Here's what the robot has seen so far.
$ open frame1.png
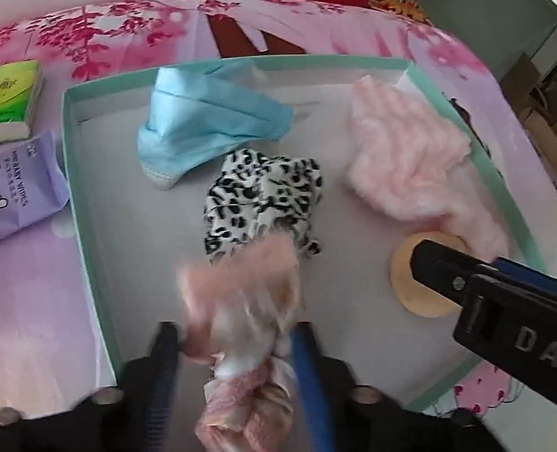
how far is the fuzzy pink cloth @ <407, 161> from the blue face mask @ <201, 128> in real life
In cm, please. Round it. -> 12 cm
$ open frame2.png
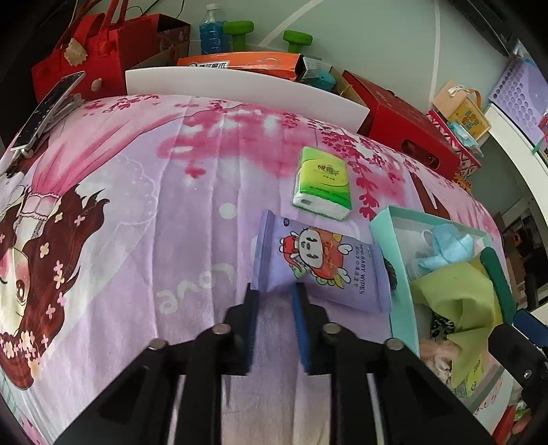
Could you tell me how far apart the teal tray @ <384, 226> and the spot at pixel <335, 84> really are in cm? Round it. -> 43 cm
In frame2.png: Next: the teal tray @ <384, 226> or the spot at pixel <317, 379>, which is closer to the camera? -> The spot at pixel <317, 379>
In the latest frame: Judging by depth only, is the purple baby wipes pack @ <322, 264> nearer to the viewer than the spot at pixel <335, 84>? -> Yep
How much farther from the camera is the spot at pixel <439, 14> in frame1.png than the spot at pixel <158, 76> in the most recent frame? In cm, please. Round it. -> 65 cm
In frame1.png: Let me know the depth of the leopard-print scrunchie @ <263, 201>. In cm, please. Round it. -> 14 cm
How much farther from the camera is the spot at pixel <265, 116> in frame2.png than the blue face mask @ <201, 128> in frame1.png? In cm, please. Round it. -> 8 cm
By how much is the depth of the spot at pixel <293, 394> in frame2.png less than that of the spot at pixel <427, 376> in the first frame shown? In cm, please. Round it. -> 8 cm
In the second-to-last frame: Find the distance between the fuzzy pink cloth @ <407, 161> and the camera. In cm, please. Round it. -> 20 cm
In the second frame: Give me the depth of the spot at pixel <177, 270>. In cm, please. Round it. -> 12 cm
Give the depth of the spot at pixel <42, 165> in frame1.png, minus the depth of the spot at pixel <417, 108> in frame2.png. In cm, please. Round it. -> -33 cm
